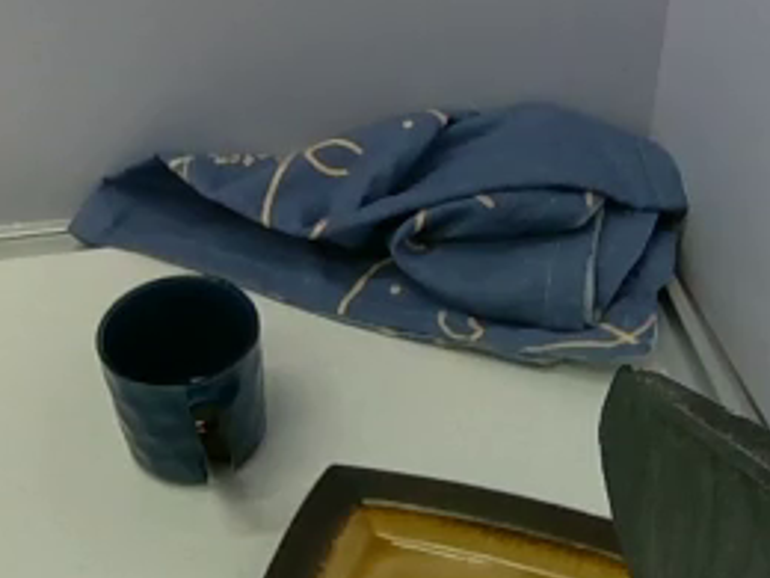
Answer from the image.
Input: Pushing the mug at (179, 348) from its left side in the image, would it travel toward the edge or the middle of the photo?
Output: the middle
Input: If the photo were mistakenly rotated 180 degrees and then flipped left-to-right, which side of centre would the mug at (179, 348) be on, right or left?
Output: left
